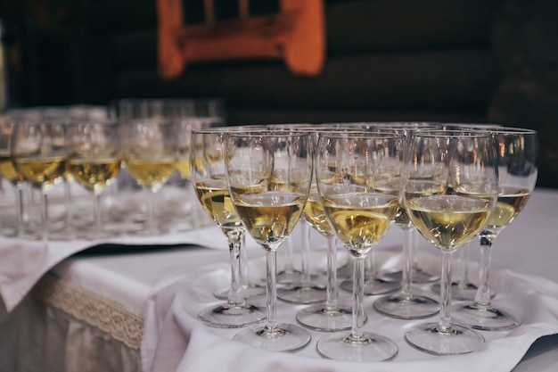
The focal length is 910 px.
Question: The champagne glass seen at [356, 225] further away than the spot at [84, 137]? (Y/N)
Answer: N.

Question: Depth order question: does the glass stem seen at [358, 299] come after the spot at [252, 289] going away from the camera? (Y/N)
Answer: N.

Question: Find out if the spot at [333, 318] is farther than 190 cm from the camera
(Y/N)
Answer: N.

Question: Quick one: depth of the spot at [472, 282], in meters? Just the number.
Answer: 0.908

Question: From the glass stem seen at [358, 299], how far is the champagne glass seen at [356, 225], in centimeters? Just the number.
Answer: 6.0

